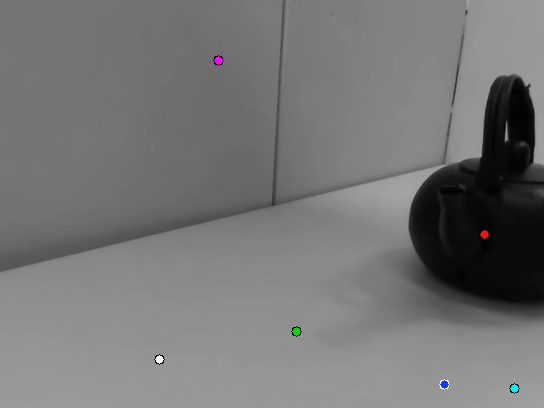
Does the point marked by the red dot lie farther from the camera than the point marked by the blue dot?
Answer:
Yes
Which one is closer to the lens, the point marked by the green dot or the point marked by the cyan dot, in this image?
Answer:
The point marked by the cyan dot
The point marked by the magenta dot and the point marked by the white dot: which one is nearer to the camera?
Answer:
The point marked by the white dot
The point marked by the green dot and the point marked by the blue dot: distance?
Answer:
About 8.8 centimetres
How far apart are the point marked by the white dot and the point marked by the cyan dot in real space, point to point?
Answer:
About 18.8 centimetres
